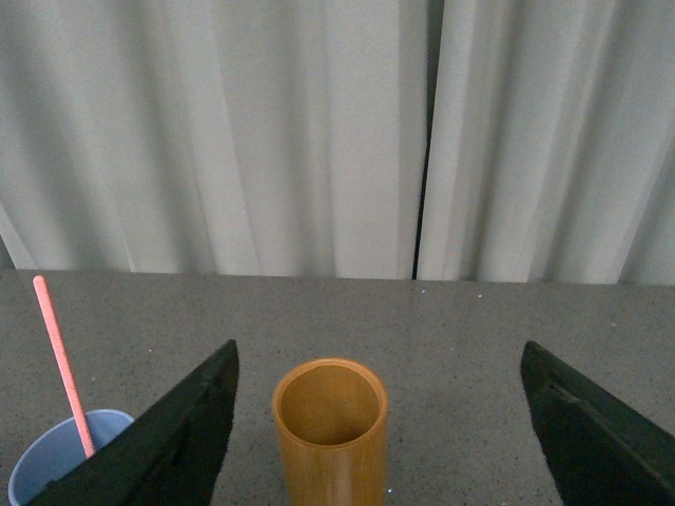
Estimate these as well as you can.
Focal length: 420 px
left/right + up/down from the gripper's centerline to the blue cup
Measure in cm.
Left: 20.6 centimeters, down: 19.4 centimeters.

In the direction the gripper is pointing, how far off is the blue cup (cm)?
10.7 centimeters.

